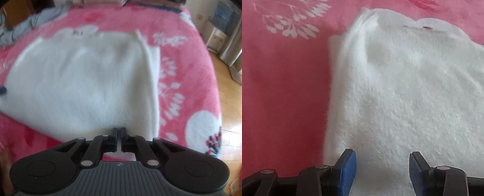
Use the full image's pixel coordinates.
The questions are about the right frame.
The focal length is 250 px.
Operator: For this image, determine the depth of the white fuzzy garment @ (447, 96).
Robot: 24 centimeters
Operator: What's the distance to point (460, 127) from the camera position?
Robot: 21 centimeters
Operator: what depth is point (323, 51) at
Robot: 30 centimeters
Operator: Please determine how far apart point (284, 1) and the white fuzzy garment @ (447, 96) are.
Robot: 30 centimeters
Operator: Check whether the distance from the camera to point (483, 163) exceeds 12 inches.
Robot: no
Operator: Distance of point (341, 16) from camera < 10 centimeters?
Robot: no
